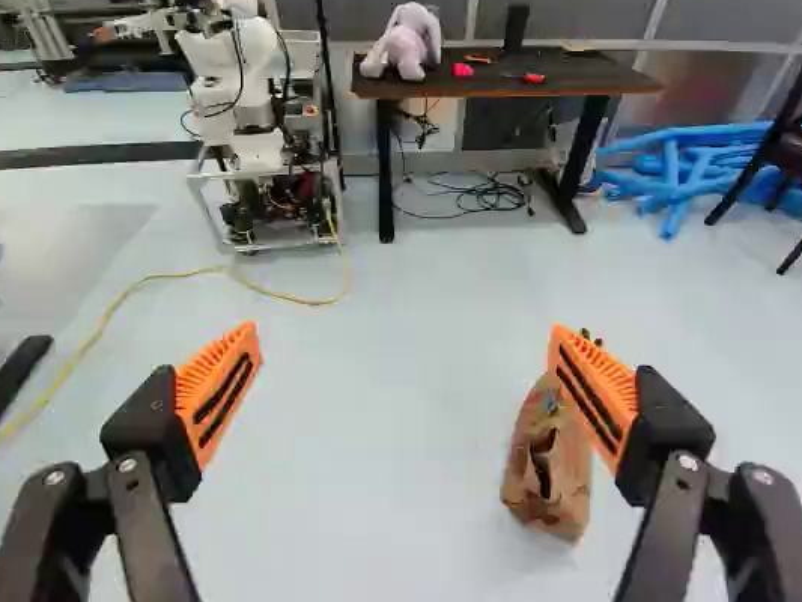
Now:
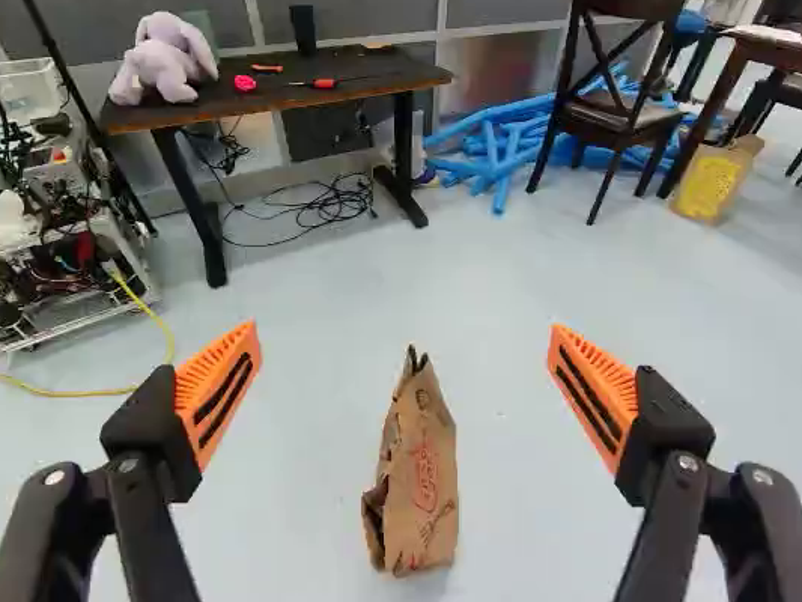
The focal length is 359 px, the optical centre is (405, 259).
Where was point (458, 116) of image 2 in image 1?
[638, 131]
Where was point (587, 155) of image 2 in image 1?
[788, 199]
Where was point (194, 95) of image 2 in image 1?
[423, 75]
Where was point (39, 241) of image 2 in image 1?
[288, 172]
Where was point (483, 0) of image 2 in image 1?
[704, 15]
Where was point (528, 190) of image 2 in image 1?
[707, 222]
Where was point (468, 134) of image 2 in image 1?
[646, 151]
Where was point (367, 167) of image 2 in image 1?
[529, 167]
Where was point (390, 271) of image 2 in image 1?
[540, 267]
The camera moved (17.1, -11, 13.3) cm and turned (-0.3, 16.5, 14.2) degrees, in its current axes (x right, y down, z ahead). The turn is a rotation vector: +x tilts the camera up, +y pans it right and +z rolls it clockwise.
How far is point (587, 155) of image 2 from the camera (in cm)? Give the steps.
Same point in image 1: (788, 199)
Lens distortion: too large to triangulate
Depth ≈ 207.6 cm
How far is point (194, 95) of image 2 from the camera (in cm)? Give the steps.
Same point in image 1: (423, 75)
Lens distortion: small
Without the rotation = (423, 75) rotated by (0.3, -16.5, -14.2) degrees = (270, 78)
Disparity in x = 270 - 194 = 76 px
Pixels from centre = 270 - 405 = -135 px
Depth = (focal length * move right - pixels from centre * move ahead) / disparity = (359 * 17.1 - (-135) * 13.3) / 76 = (6138.9 - (-1795.5)) / 76 = 7934.4 / 76 = 104.4 cm
